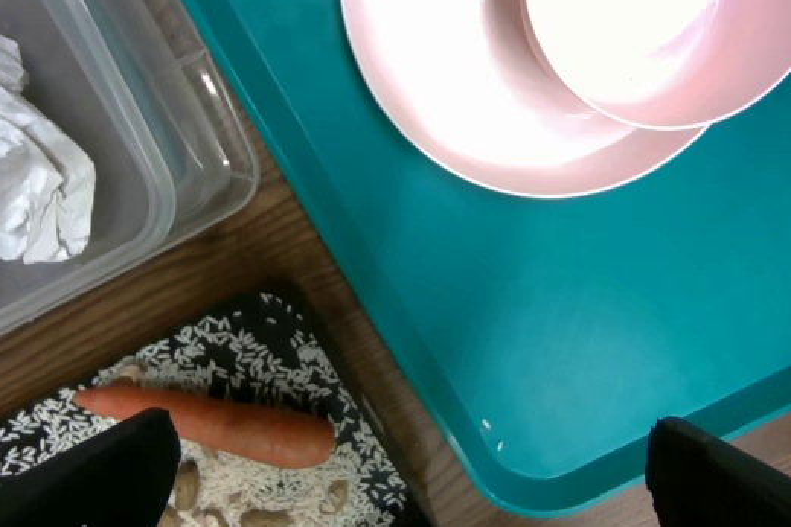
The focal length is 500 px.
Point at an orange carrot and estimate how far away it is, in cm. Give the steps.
Location: (282, 439)
Endpoints: (75, 396), (332, 448)
Apparent size = sqrt((332 - 75)**2 + (448 - 396)**2) = 262 px
Physical size ~ 13.1 cm
Distance = focal length * physical size / apparent size = 500 * 13.1 / 262 = 25.0 cm
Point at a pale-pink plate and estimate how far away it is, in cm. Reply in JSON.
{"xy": [496, 121], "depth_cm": 23.2}
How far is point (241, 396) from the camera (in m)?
0.27
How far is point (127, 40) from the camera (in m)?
0.22
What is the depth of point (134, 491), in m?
0.08
